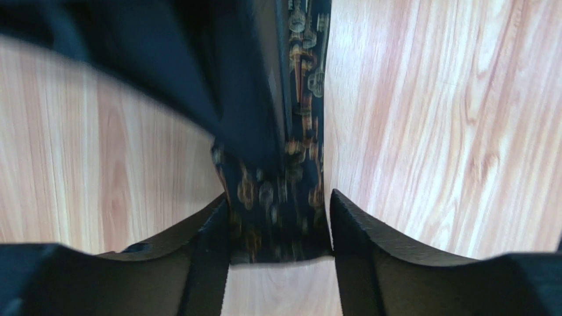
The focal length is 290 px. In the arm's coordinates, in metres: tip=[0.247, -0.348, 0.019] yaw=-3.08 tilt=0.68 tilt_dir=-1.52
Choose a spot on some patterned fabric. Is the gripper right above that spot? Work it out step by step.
Patterned fabric: at (279, 234)
Spot straight below the gripper: (283, 197)
Gap right in the image: about -0.002 m
Gap up in the image: about -0.011 m
Image right, in the arm's axes = (cos(yaw), sin(yaw)) = (cos(-3.08), sin(-3.08)) = (-0.998, -0.062)
Image up, in the arm's axes = (-sin(yaw), cos(yaw)) = (0.062, -0.998)
Move = gap right * image right + gap up * image up = -0.002 * (-0.998, -0.062) + (-0.011) * (0.062, -0.998) = (0.001, 0.011) m
Goal = tip + move = (0.247, -0.348) + (0.001, 0.011) = (0.248, -0.337) m
Length of the move = sqrt(0.001^2 + 0.011^2) = 0.011 m
Lined up (within 0.02 m)? 0.011 < 0.02, so yes
